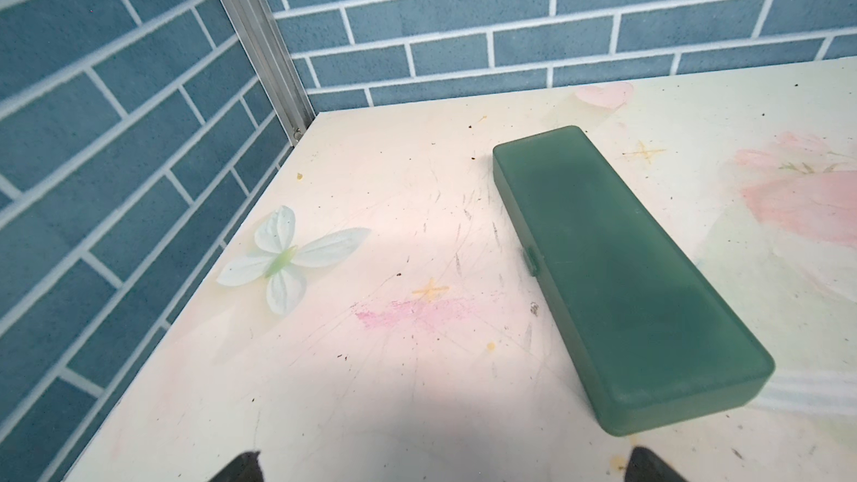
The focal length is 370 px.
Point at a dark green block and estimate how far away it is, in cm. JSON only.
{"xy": [667, 357], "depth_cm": 15.5}
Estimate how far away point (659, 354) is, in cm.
15.7
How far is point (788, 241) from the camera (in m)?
0.210
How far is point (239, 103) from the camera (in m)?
0.402
